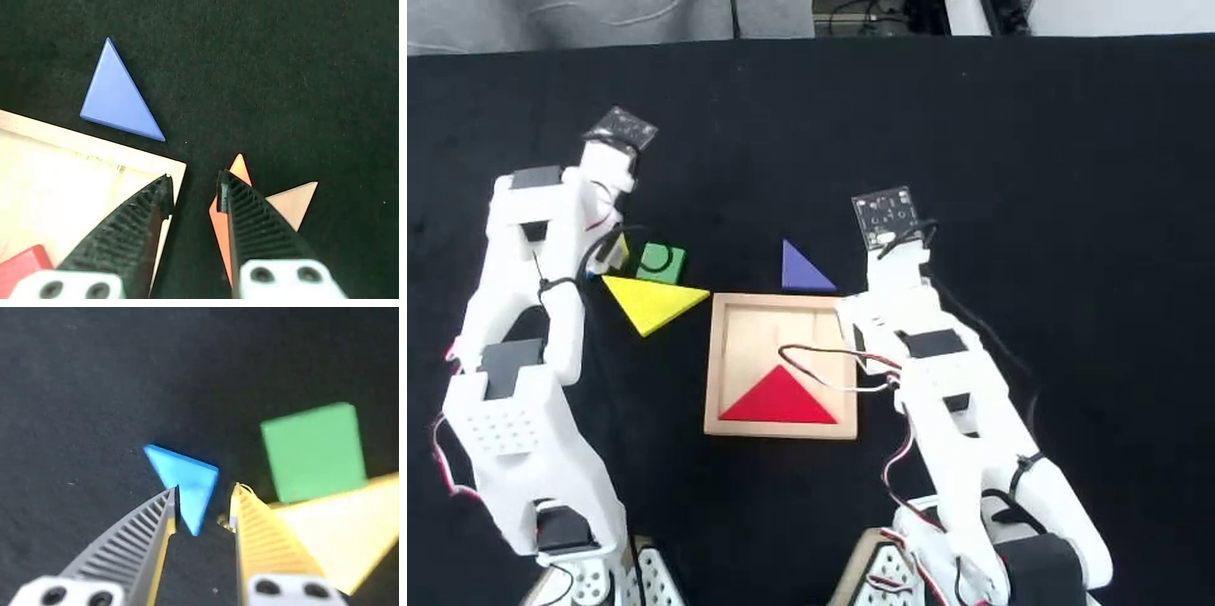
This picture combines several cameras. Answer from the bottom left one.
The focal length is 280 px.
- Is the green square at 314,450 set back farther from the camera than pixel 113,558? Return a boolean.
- True
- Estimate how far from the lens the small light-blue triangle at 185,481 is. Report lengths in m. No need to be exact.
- About 0.12 m
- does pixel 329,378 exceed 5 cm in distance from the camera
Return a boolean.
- True
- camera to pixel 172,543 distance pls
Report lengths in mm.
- About 139 mm
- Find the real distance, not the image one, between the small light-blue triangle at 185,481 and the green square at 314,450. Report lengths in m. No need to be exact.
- About 0.05 m
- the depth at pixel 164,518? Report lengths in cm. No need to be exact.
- About 11 cm
